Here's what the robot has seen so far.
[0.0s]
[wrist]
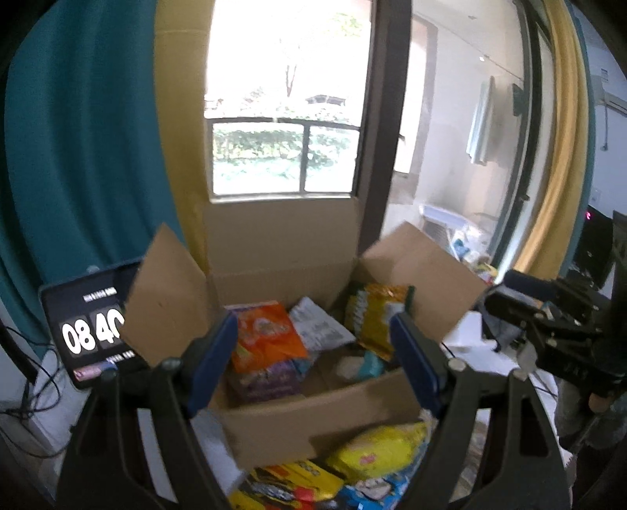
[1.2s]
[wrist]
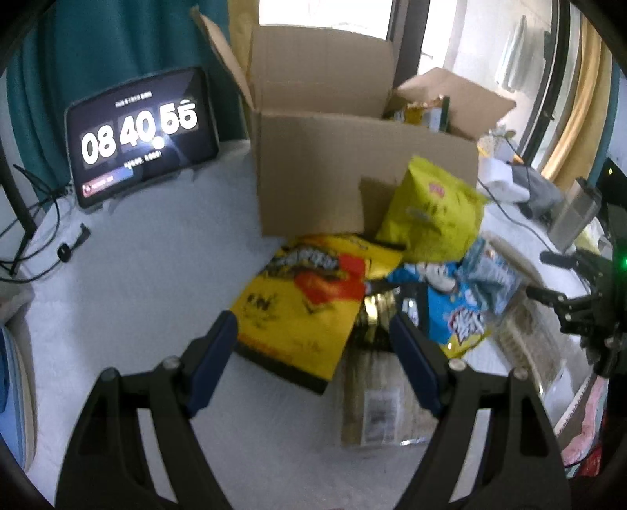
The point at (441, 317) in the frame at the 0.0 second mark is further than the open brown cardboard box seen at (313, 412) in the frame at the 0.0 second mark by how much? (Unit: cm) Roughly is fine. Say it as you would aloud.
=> eight centimetres
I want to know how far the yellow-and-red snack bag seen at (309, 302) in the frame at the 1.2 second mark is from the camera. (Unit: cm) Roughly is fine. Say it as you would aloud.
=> fifteen centimetres
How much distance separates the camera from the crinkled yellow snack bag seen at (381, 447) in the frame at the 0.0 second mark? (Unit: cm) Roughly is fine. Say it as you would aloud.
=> seventeen centimetres
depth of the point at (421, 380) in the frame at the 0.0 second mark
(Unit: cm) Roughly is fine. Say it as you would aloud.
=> seven centimetres
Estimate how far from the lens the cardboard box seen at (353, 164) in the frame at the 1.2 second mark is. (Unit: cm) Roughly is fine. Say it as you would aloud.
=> twenty centimetres
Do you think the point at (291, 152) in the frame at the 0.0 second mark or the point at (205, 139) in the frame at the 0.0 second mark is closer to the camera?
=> the point at (205, 139) in the frame at the 0.0 second mark
